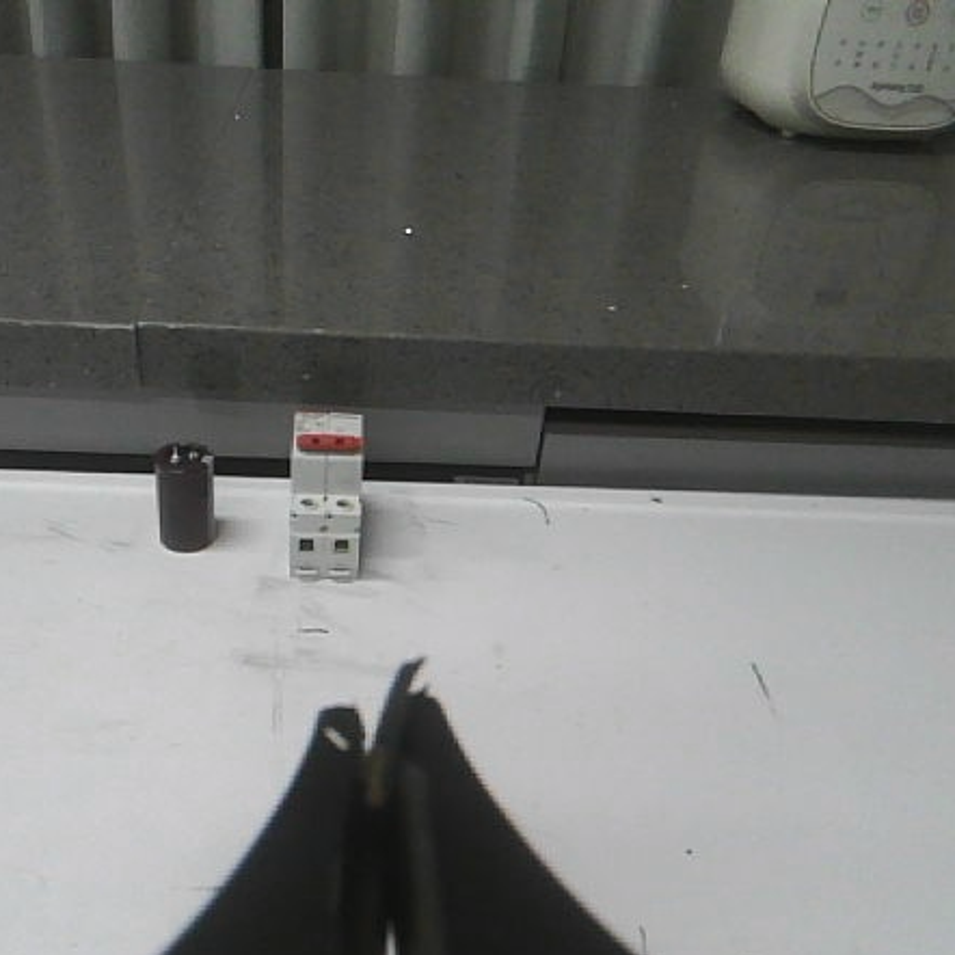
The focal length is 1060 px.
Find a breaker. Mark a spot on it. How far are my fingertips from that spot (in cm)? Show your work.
Where the fingertips would meet: pixel (392, 785), depth ≈ 11.7 cm
Breaker: pixel (325, 448), depth ≈ 51.7 cm
Forward = object depth - fingertip depth = 51.7 - 11.7 = 40.0 cm
Right of the fingertips ≈ -2.2 cm
Down from the fingertips ≈ -5.4 cm
Total distance = √(forward² + right² + down²) = √(40.0² + (-2.2)² + (-5.4)²) = 40.4 cm
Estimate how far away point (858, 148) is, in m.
0.920
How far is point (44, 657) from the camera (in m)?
0.485
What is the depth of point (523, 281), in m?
0.636
